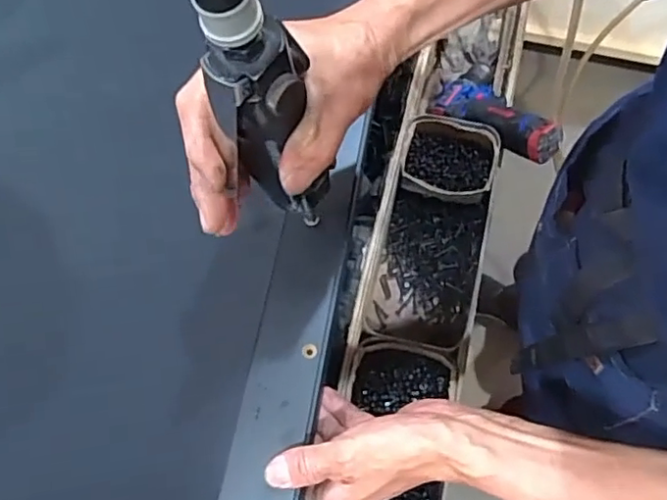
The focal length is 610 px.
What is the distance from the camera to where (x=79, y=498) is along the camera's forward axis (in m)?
0.497

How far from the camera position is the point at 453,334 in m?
0.783

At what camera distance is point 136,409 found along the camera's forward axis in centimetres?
53.8

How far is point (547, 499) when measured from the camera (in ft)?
1.204

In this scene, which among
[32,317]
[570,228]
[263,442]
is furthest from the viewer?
[32,317]

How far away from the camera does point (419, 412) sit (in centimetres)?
41.1

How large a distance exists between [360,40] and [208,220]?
13.1 cm

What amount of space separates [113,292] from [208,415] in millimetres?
144

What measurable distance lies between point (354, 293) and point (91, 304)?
0.344 meters

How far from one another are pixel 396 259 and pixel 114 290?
39.4cm

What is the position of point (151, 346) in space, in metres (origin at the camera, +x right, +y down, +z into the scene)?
(-0.167, 0.089, 0.559)

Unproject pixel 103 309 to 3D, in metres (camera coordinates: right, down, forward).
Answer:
(-0.211, 0.054, 0.558)

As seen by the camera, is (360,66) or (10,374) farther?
(10,374)

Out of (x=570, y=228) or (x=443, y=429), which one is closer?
(x=443, y=429)

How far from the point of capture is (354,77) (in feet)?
1.052

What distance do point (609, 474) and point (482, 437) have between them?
0.076m

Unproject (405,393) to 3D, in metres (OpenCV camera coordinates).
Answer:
(0.087, 0.173, 0.730)

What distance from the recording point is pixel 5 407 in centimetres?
51.9

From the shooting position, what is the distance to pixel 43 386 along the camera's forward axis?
533 mm

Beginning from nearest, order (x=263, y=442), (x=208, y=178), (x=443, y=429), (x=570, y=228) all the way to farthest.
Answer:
(x=208, y=178) < (x=443, y=429) < (x=263, y=442) < (x=570, y=228)

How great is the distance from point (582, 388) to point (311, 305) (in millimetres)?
245

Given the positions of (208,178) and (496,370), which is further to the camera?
(496,370)

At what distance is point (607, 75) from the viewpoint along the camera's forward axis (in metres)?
1.581
